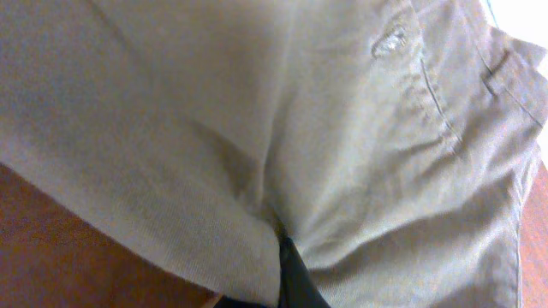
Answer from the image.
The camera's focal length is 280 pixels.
Please report the distance between the lens and the spot at pixel 231,291. Tell me briefly.

Roughly 6.1 cm.

Please report the distance between the lens and the spot at pixel 88,295. Tell me briefly.

Roughly 8.7 cm.

Please report the distance between the lens and the spot at pixel 48,289. Tell me briefly.

Roughly 8.2 cm.

Please report the distance between the lens and the spot at pixel 100,294. Tell me briefly.

Roughly 8.9 cm.

Please report the distance between the lens and the spot at pixel 286,277. Tell me briefly.

Roughly 6.6 cm.

